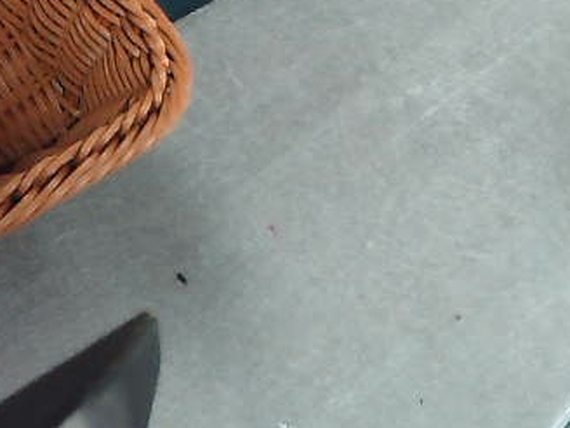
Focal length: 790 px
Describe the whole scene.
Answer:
The view looks down on a grey, lightly scuffed surface with a few tiny specks on it. Part of an orange-brown wicker basket is at the upper left, and a dark pointed shape, probably a gripper finger, comes in from the lower left. The rest of the surface is mostly bare.
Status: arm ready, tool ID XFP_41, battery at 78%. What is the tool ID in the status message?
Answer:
The tool ID is XFP_41.
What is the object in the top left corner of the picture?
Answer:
It is a brown woven basket.
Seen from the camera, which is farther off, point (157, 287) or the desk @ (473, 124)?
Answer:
The desk @ (473, 124)
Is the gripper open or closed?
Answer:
I can't tell, because only one dark pointed part that may be a gripper finger is in view.
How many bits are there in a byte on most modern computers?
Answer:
Eight bits
